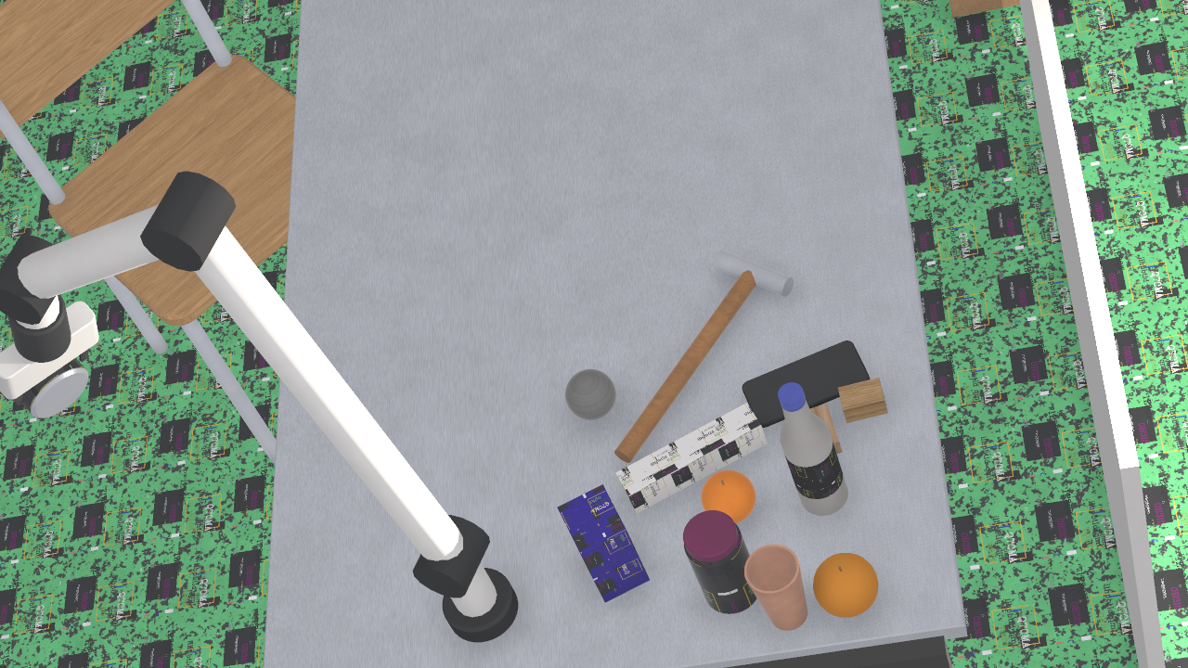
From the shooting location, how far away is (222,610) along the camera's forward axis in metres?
4.15

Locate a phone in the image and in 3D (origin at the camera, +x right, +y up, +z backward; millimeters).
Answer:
(811, 376), at (279, -54, -3095)

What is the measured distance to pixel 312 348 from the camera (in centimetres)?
259.8

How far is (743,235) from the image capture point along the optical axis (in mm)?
3264

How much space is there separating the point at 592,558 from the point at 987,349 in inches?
53.59

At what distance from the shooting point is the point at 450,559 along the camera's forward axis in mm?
2876

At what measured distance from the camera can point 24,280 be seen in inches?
105.42

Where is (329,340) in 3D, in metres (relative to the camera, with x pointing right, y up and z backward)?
(-0.365, -0.010, -3.338)

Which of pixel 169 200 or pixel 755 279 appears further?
pixel 755 279

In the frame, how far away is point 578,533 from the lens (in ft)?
9.55

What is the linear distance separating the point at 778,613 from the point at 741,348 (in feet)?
1.42

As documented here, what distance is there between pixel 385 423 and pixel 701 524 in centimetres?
56.7

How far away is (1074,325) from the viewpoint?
13.306 ft

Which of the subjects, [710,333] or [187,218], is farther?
[710,333]

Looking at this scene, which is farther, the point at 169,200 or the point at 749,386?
the point at 749,386

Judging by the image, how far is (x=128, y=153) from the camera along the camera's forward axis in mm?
4188

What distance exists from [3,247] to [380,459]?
227.8cm

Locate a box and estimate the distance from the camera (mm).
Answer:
(603, 543), 2895 mm

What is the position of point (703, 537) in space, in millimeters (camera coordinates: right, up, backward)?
(129, -239, -2839)
